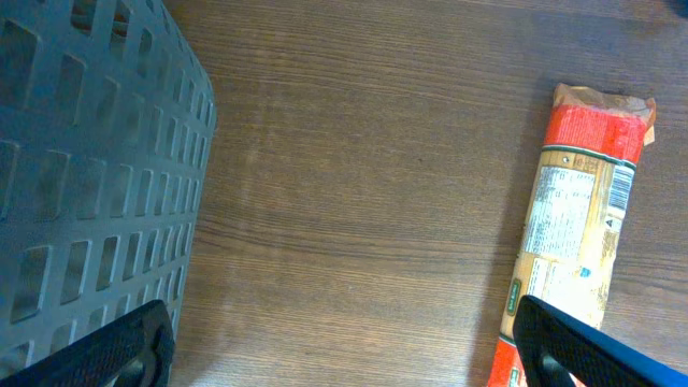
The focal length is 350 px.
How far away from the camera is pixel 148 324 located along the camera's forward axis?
3.38 inches

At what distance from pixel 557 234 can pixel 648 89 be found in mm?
189

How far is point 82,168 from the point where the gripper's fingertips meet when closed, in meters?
0.15

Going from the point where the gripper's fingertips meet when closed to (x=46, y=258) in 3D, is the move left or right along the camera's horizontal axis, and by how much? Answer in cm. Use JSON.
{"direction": "left", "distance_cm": 12.9}

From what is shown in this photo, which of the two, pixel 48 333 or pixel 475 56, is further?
pixel 475 56

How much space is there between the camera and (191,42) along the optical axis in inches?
13.89

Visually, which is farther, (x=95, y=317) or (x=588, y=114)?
(x=588, y=114)

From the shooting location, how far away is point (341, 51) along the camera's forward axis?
0.35m

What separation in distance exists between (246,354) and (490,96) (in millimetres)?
351

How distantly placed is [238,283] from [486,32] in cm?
35.4

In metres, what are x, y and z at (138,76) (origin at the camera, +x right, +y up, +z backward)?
(-0.119, 0.068, -0.199)

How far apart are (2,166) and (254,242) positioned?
0.750 ft

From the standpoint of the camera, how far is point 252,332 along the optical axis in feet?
1.11

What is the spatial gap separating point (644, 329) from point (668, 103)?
22.6cm

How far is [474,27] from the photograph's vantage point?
0.35m

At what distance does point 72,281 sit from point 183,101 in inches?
5.93

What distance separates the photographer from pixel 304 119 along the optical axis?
0.35 metres

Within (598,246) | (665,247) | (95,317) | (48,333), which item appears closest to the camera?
(48,333)

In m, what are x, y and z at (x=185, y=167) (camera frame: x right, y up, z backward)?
(-0.134, 0.023, -0.290)

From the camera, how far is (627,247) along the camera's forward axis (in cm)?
34.1

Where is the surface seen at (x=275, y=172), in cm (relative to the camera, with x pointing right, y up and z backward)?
(-6.9, 2.2, -34.5)

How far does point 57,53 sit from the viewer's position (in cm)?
13.8

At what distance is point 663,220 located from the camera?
34.2 cm

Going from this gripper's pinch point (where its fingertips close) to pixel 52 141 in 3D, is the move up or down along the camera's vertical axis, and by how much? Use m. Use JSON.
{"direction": "up", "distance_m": 0.056}

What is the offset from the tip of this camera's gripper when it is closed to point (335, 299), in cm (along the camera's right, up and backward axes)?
(-0.9, -6.8, -24.3)

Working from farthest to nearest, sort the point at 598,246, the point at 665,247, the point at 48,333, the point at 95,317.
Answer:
the point at 665,247 > the point at 598,246 > the point at 95,317 > the point at 48,333

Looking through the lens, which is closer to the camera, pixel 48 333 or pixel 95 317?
pixel 48 333
